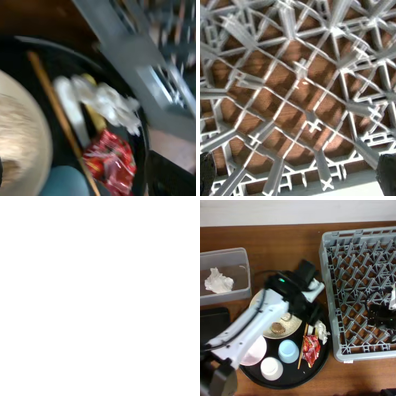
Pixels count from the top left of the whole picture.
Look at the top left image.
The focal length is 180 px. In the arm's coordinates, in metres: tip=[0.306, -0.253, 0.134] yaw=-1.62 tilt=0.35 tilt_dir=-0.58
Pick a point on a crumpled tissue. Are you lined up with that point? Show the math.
Crumpled tissue: at (109, 103)
Where the gripper would land: (55, 108)
Error right in the image ≈ 0.065 m
Error up in the image ≈ 0.008 m
Image right, in the arm's axes = (cos(yaw), sin(yaw)) = (cos(-1.62), sin(-1.62)) = (-0.049, -0.999)
Image up, in the arm's axes = (-sin(yaw), cos(yaw)) = (0.999, -0.049)
Move = error right · image right + error up · image up = 0.065 · (-0.049, -0.999) + 0.008 · (0.999, -0.049) = (0.005, -0.065) m
New position = tip + move = (0.306, -0.253) + (0.005, -0.065) = (0.311, -0.318) m
Length of the move = √(0.005² + (-0.065)²) = 0.065 m
Lined up (within 0.02 m)? 0.065 ≥ 0.02, so no
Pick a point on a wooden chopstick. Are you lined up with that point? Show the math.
Wooden chopstick: at (61, 116)
Where the gripper would land: (55, 108)
Error right in the image ≈ 0.009 m
Error up in the image ≈ -0.011 m
Image right, in the arm's axes = (cos(yaw), sin(yaw)) = (cos(-1.62), sin(-1.62)) = (-0.049, -0.999)
Image up, in the arm's axes = (-sin(yaw), cos(yaw)) = (0.999, -0.049)
Move = error right · image right + error up · image up = 0.009 · (-0.049, -0.999) + (-0.011) · (0.999, -0.049) = (-0.011, -0.008) m
New position = tip + move = (0.306, -0.253) + (-0.011, -0.008) = (0.295, -0.261) m
Length of the move = √((-0.011)² + (-0.008)²) = 0.014 m
Lined up (within 0.02 m)? 0.014 < 0.02, so yes
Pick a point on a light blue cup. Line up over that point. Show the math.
Light blue cup: at (69, 182)
Where the gripper would land: (55, 108)
Error right in the image ≈ 0.018 m
Error up in the image ≈ -0.105 m
Image right, in the arm's axes = (cos(yaw), sin(yaw)) = (cos(-1.62), sin(-1.62)) = (-0.049, -0.999)
Image up, in the arm's axes = (-sin(yaw), cos(yaw)) = (0.999, -0.049)
Move = error right · image right + error up · image up = 0.018 · (-0.049, -0.999) + (-0.105) · (0.999, -0.049) = (-0.106, -0.013) m
New position = tip + move = (0.306, -0.253) + (-0.106, -0.013) = (0.200, -0.266) m
Length of the move = √((-0.106)² + (-0.013)²) = 0.107 m
Lined up to begin with (within 0.02 m)? 0.107 ≥ 0.02, so no
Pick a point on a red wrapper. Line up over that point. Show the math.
Red wrapper: at (109, 160)
Where the gripper would land: (55, 108)
Error right in the image ≈ 0.071 m
Error up in the image ≈ -0.070 m
Image right, in the arm's axes = (cos(yaw), sin(yaw)) = (cos(-1.62), sin(-1.62)) = (-0.049, -0.999)
Image up, in the arm's axes = (-sin(yaw), cos(yaw)) = (0.999, -0.049)
Move = error right · image right + error up · image up = 0.071 · (-0.049, -0.999) + (-0.070) · (0.999, -0.049) = (-0.073, -0.067) m
New position = tip + move = (0.306, -0.253) + (-0.073, -0.067) = (0.233, -0.320) m
Length of the move = √((-0.073)² + (-0.067)²) = 0.099 m
Lined up to begin with (within 0.02 m)? 0.099 ≥ 0.02, so no
